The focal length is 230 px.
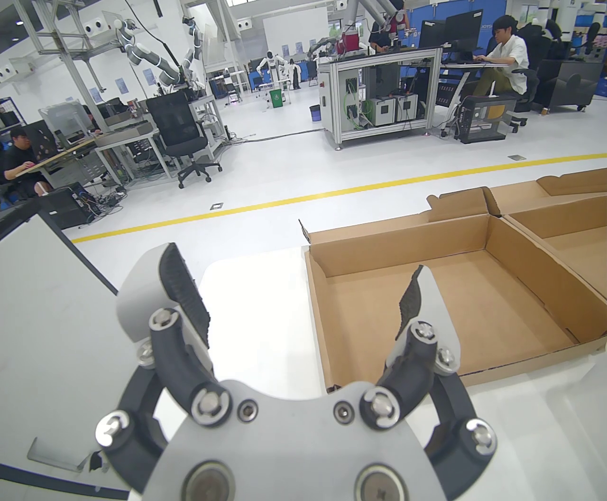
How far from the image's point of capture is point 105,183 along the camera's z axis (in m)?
3.531

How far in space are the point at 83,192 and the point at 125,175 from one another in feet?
3.280

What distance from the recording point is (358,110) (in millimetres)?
2870

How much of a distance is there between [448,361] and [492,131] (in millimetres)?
3623

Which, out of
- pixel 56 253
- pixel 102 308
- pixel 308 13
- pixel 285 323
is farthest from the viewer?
pixel 308 13

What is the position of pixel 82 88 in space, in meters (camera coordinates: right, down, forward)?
(-3.132, -2.427, 3.008)

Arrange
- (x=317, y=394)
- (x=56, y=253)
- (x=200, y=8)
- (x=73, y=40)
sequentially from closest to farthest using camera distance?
(x=317, y=394), (x=56, y=253), (x=73, y=40), (x=200, y=8)

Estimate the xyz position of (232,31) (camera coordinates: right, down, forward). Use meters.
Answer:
(-1.524, -5.320, 5.068)

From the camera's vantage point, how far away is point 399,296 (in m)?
0.352

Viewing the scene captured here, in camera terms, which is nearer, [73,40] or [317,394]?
[317,394]

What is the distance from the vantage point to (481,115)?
7.873 feet

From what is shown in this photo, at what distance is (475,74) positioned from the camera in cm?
251.5

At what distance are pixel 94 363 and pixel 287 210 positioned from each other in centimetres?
177.3

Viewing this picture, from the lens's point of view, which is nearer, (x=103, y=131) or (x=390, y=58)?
(x=390, y=58)

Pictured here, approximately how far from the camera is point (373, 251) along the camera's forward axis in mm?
392

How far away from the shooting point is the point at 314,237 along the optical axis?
1.404ft

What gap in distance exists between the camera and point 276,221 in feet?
6.387

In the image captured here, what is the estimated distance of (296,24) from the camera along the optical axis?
15.985ft

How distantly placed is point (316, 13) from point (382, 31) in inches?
118.18

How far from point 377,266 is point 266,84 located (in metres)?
7.122

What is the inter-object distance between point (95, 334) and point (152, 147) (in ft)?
11.807

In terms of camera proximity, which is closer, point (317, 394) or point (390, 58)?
point (317, 394)

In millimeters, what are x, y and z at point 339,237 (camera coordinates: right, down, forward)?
(80, -31, 418)
